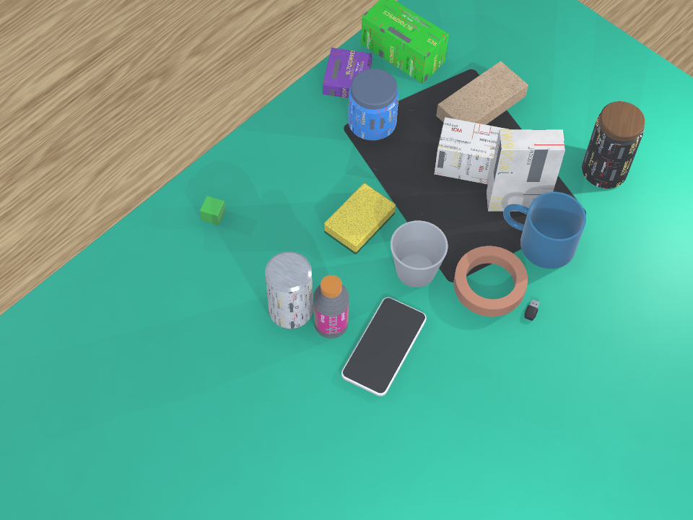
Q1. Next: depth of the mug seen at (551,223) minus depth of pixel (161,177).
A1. -1.03 m.

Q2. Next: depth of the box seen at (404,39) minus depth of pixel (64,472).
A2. 0.31 m.

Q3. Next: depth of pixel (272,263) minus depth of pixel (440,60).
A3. -0.32 m.

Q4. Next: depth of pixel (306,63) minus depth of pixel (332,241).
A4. 1.23 m.

